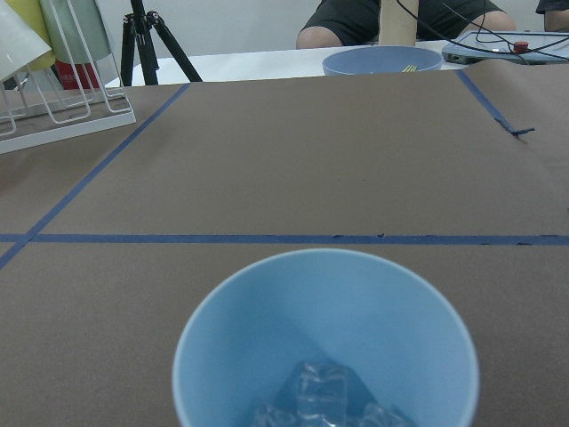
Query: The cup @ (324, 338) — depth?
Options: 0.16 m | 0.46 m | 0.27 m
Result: 0.16 m
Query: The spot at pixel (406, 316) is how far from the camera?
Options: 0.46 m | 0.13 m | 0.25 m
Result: 0.13 m
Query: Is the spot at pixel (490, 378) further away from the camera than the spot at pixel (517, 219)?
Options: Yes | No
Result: No
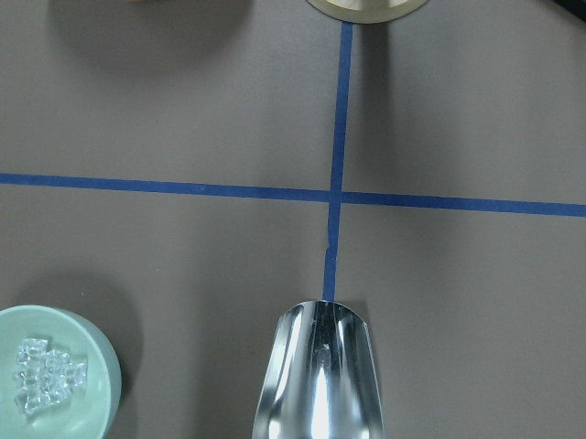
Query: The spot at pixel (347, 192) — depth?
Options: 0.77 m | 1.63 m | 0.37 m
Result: 0.37 m
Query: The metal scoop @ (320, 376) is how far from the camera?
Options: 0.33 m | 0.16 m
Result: 0.33 m
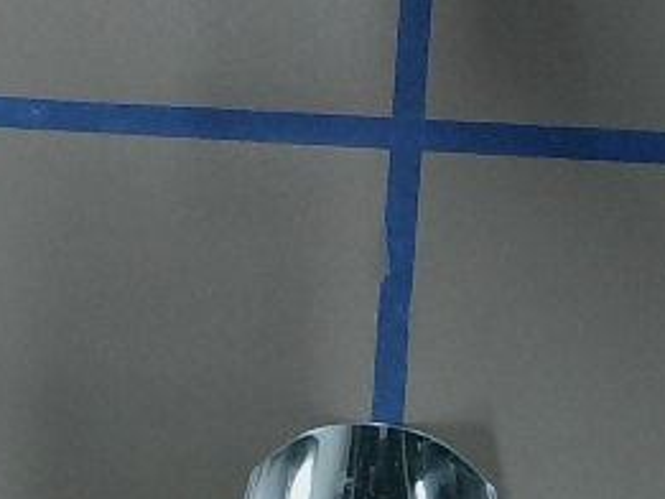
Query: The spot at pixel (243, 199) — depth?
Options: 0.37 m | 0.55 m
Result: 0.37 m
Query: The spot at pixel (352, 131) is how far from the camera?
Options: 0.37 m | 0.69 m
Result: 0.37 m
